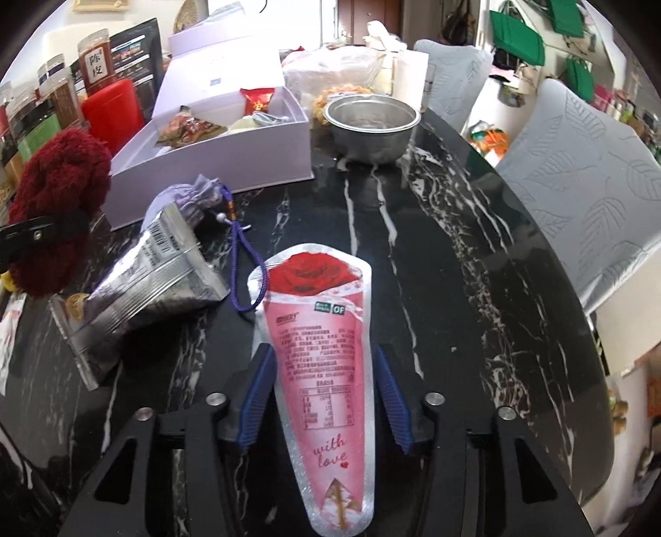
Question: Who's farther from the camera here, the black marble worktop at pixel (475, 268) or the silver foil packet at pixel (144, 285)?
Answer: The black marble worktop.

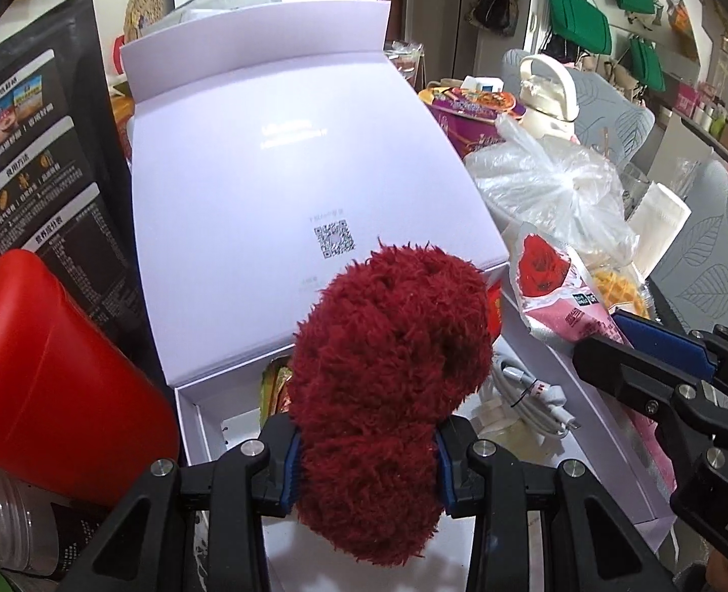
Question: Who's farther from the camera here, the spot at (213, 65) or the fuzzy red toy at pixel (392, 376)?
Answer: The spot at (213, 65).

